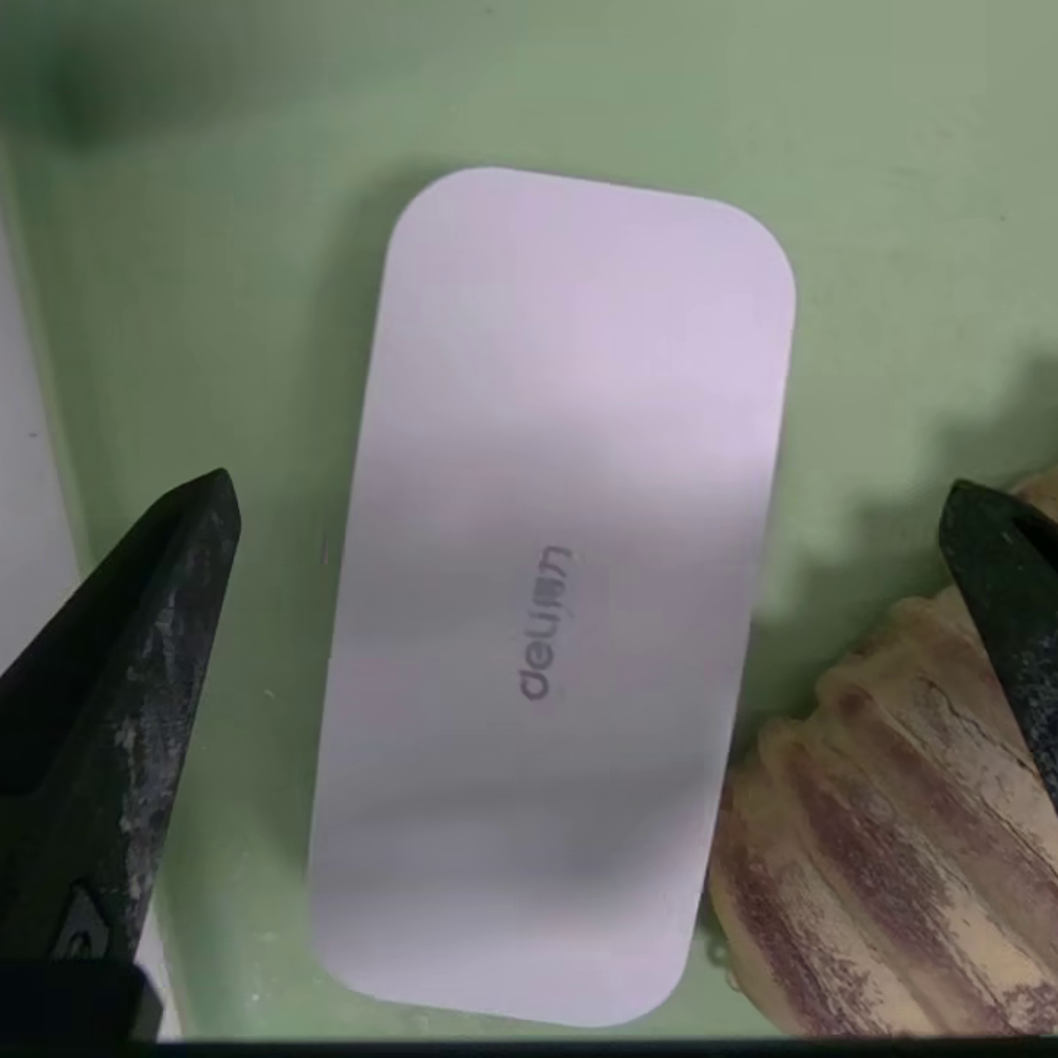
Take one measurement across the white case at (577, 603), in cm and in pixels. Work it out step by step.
Real size ≈ 6.2 cm
Edges: (340, 569), (749, 628)
Size in pixels = sqrt((749 - 340)^2 + (628 - 569)^2) = 413 px
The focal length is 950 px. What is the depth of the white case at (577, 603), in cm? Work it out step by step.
Distance from the camera = focal length * real size / size in pixels = 950 * 6.2 / 413 = 14.3 cm
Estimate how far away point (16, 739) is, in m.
0.079
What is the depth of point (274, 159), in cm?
16.4
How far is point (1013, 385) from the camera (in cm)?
16.6
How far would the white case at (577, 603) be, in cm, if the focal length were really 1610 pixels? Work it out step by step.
Distance from the camera = focal length * real size / size in pixels = 1610 * 6.2 / 413 = 24.2 cm
